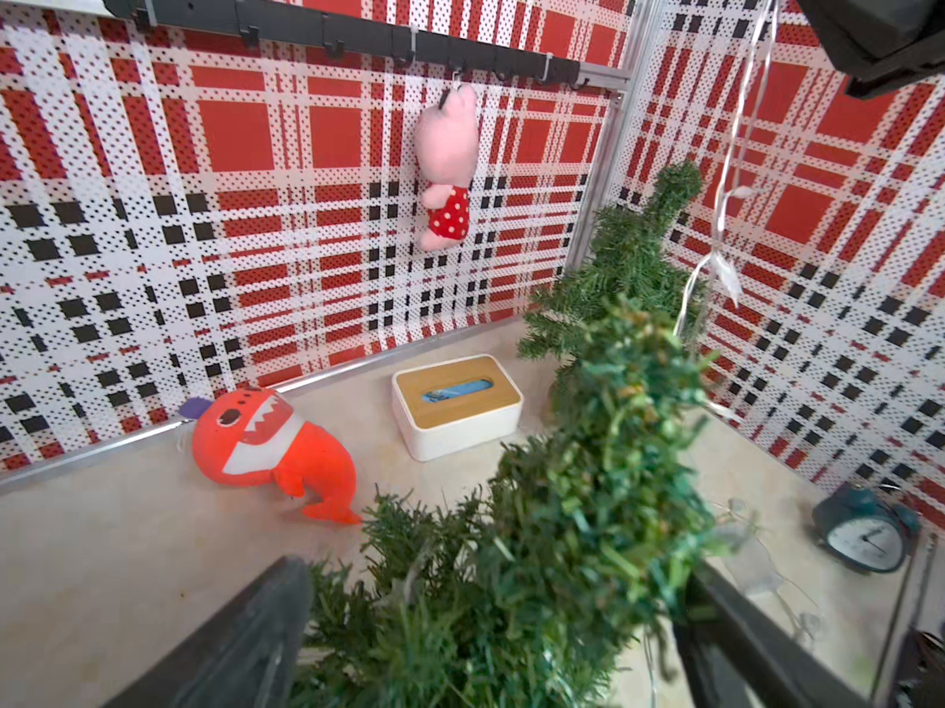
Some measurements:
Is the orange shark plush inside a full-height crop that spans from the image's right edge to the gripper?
No.
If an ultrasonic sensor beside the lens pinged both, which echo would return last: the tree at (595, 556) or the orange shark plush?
The orange shark plush.
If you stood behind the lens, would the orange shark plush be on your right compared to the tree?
No.
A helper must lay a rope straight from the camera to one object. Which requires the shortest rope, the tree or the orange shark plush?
The tree.
